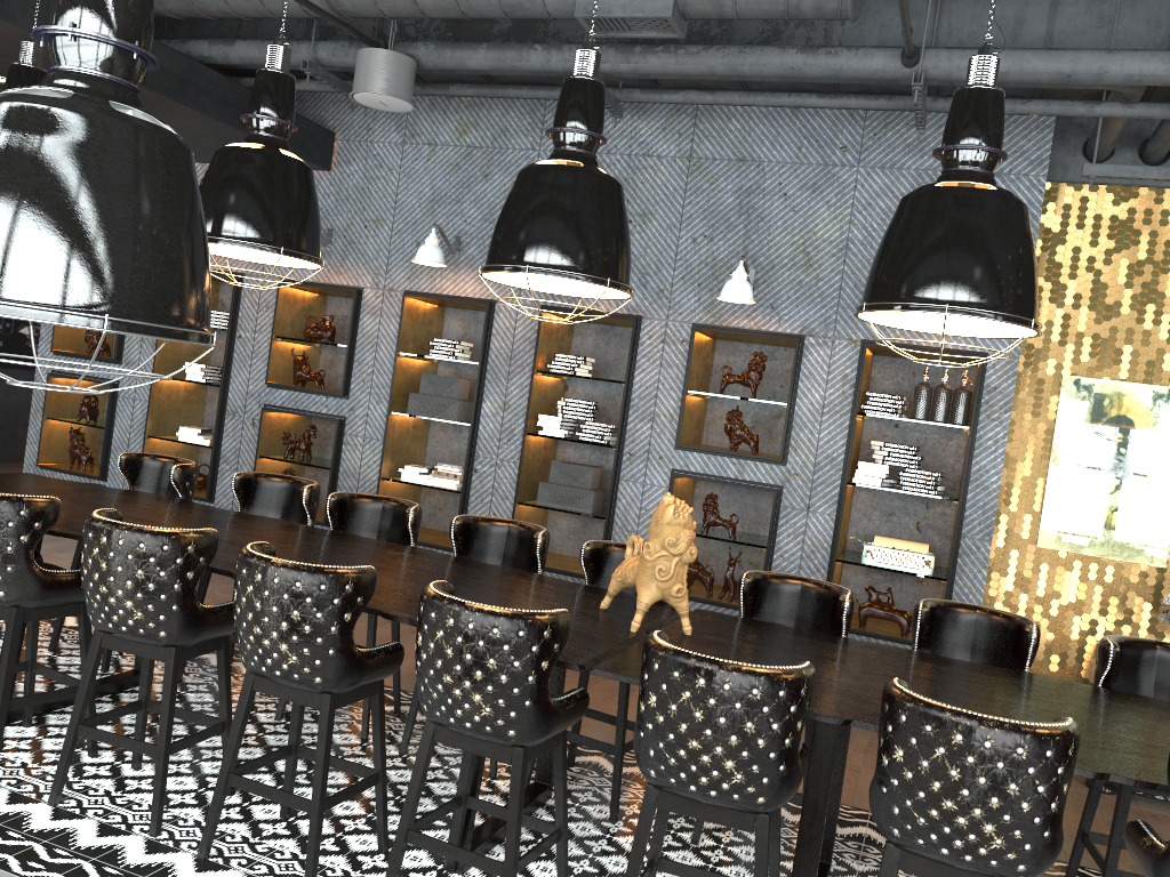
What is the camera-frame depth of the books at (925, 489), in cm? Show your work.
Edge pixels: (901, 484), (943, 492)
Real size parallel to the image plane ≈ 27.4 cm
Size in pixels = √((943 - 901)² + (492 - 484)²) = 43 px
Focal length ≈ 1010 px
Depth = focal length · real size / size in pixels = 1010 · 27.4 / 43 = 643.6 cm
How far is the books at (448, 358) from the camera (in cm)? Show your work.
Edge pixels: (425, 358), (470, 358)
Real size parallel to the image plane ≈ 33.6 cm
Size in pixels = 470 - 425 = 45 px
Depth = focal length · real size / size in pixels = 1010 · 33.6 / 45 = 754.1 cm
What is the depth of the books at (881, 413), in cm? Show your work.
Edge pixels: (862, 411), (905, 414)
Real size parallel to the image plane ≈ 27.4 cm
Size in pixels = √((905 - 862)² + (414 - 411)²) = 43 px
Depth = focal length · real size / size in pixels = 1010 · 27.4 / 43 = 643.6 cm
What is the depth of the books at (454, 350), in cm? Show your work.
Edge pixels: (431, 347), (472, 350)
Real size parallel to the image plane ≈ 30.6 cm
Size in pixels = √((472 - 431)² + (350 - 347)²) = 41 px
Depth = focal length · real size / size in pixels = 1010 · 30.6 / 41 = 753.8 cm
